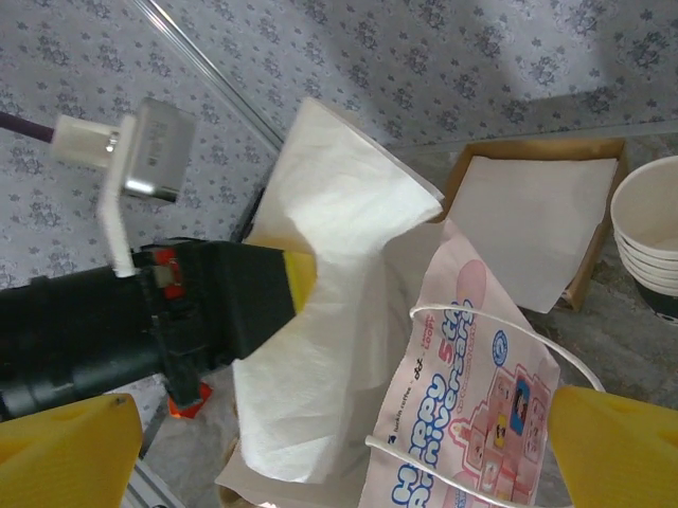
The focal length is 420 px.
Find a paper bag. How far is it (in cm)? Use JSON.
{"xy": [340, 196], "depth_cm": 22.7}
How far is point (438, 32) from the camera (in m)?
0.582
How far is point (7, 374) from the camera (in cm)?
15.1
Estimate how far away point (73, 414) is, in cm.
8.0
